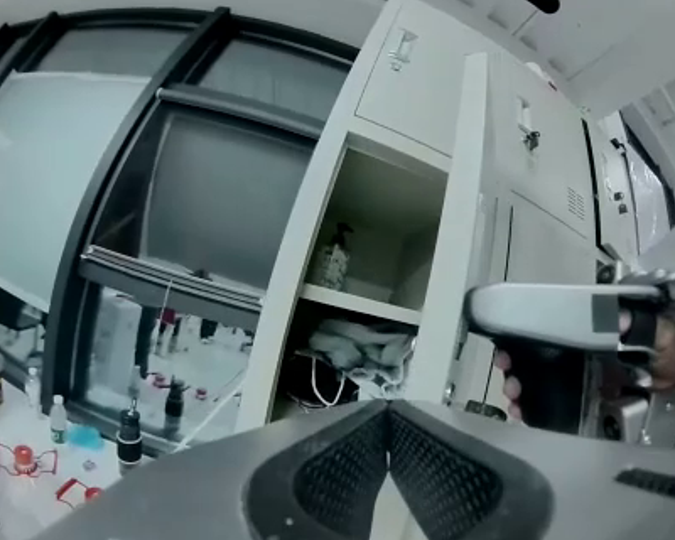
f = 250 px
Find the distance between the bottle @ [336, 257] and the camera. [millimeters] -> Roughly 540 mm.
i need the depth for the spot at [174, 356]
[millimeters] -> Roughly 1102 mm.
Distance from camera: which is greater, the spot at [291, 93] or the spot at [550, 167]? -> The spot at [291, 93].
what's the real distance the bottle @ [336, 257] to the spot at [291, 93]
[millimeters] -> Roughly 1216 mm.
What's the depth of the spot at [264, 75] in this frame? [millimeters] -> Roughly 1251 mm.
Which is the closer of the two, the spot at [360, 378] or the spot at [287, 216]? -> The spot at [360, 378].
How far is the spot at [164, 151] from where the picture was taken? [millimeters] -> Roughly 1085 mm.
